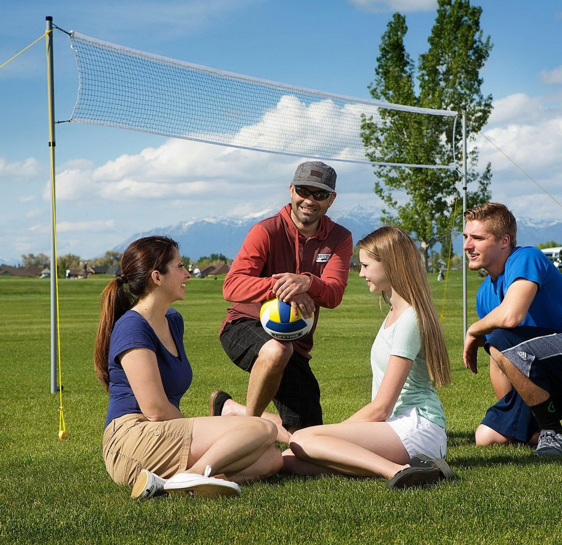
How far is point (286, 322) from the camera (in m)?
4.641
